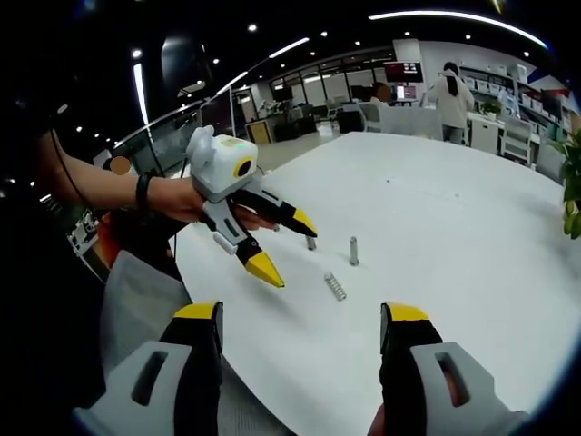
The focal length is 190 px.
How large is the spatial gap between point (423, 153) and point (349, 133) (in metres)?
0.56

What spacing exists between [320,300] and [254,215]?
16.5cm

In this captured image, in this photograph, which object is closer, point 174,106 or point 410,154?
point 410,154

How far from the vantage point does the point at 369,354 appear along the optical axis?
19.2 cm

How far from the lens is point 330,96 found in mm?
4926

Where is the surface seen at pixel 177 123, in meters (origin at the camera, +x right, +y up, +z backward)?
(-3.696, 3.001, -4.491)

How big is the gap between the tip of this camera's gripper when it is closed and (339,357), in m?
0.15

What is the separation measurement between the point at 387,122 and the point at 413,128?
188 mm

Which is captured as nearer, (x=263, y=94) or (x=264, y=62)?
(x=264, y=62)

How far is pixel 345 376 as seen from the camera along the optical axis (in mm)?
176

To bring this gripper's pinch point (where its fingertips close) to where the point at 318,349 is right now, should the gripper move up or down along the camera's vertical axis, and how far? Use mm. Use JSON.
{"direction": "down", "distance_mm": 110}

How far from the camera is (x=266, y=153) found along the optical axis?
421.1 cm

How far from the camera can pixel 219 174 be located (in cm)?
18.8

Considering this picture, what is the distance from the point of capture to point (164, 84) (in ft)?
10.07

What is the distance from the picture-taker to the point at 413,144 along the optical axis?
743mm

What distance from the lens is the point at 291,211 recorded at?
0.881 ft

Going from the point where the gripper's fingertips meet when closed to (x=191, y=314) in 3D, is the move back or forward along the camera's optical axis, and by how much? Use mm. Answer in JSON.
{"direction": "back", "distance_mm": 52}

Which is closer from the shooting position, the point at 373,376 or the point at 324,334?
the point at 373,376

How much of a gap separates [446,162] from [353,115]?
4136 millimetres

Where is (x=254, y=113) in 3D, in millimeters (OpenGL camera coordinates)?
(-1365, 3404, -5289)

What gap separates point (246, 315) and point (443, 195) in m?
0.54

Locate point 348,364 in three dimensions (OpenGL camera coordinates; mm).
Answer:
(64, -182, -189)

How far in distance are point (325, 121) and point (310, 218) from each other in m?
5.52

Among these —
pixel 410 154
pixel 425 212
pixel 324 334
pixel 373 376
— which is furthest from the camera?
pixel 410 154

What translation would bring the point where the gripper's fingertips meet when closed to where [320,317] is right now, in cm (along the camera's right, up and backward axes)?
(3.0, -7.9, -13.2)

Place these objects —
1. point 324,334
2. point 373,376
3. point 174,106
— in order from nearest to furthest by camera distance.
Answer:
point 373,376, point 324,334, point 174,106

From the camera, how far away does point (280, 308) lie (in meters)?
0.28
